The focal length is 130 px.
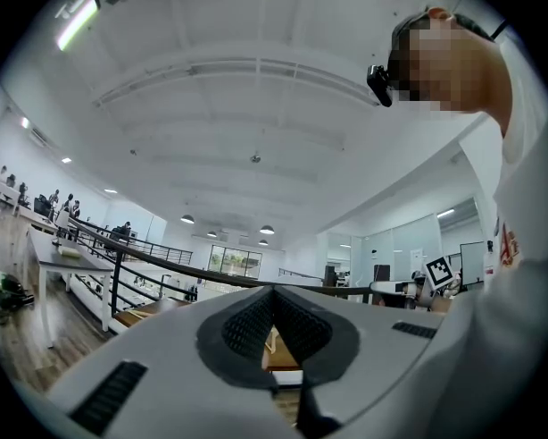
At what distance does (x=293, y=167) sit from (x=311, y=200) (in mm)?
1267

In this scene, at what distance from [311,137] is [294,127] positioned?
0.415 metres

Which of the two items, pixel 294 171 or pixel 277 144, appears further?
pixel 294 171

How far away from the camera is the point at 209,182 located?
177.53 inches

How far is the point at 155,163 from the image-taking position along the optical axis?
11.440 feet

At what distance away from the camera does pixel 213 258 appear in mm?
6439

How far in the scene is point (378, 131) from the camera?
1.510m

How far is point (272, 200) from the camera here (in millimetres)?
5072

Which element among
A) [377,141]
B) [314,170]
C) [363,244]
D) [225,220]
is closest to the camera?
[377,141]

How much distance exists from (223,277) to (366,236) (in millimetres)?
4452

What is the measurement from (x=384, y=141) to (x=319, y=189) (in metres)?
2.295

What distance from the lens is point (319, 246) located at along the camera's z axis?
12.781ft

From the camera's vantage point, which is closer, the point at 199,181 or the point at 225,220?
the point at 199,181

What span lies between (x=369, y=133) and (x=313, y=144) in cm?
120.5

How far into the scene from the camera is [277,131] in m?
2.528

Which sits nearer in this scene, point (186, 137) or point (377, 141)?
point (377, 141)

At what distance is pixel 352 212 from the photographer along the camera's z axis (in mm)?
2159

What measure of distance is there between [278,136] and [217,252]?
19.945 ft

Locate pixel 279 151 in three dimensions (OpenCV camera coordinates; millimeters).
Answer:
(142, -1620, 3035)

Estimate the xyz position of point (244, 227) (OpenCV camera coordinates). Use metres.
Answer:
(-1.492, 0.413, 6.848)

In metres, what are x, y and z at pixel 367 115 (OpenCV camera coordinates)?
(1.651, -1.833, 1.779)

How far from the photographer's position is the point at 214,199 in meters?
5.474

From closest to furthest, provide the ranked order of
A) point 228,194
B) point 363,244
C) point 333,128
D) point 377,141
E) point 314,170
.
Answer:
point 377,141 < point 333,128 < point 314,170 < point 363,244 < point 228,194
